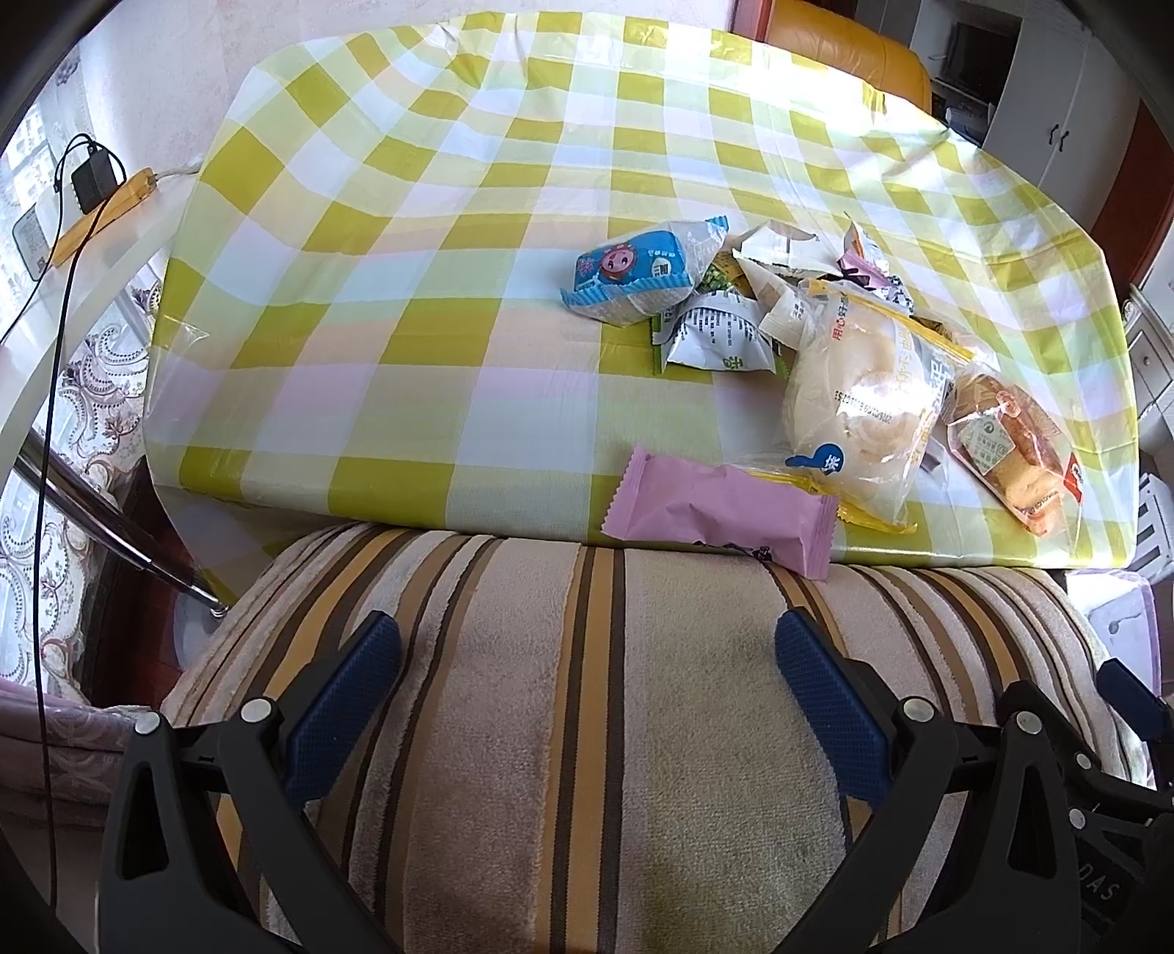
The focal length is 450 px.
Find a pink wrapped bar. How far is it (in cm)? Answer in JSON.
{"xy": [722, 511], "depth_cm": 15.8}
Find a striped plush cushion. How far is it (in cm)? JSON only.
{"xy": [588, 698], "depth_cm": 10.2}
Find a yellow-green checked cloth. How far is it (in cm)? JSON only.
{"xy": [441, 221], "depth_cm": 28.8}
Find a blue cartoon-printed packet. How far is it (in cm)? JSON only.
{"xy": [634, 272], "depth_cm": 19.4}
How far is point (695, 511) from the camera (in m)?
0.16
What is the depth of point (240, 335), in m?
0.22
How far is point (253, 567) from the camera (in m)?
0.25
